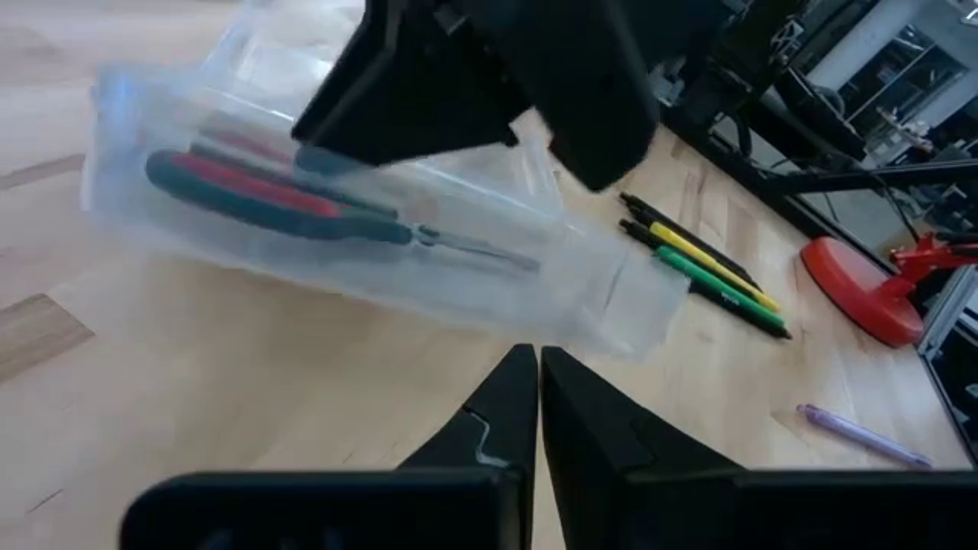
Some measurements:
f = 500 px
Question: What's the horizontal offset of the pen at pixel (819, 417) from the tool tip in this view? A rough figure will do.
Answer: 0.18 m to the right.

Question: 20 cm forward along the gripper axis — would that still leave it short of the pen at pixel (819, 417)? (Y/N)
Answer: N.

